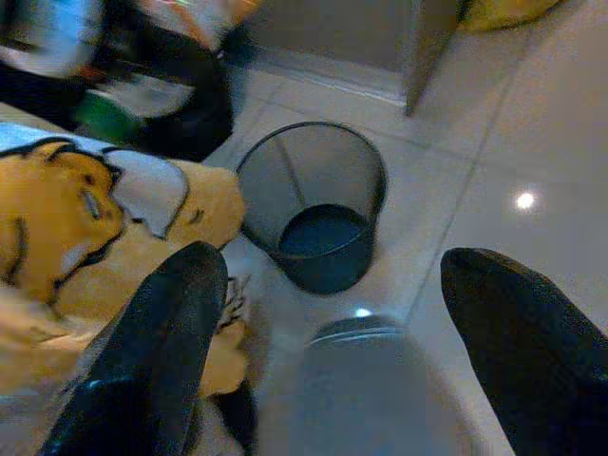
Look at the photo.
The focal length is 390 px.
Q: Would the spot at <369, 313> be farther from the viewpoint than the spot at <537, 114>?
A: No
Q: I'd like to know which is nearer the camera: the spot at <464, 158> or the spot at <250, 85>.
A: The spot at <464, 158>
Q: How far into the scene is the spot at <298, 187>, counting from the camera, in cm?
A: 76.6 cm
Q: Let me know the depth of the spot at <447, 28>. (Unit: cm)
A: 92.6 cm
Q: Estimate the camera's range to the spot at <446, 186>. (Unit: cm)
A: 82.7 cm
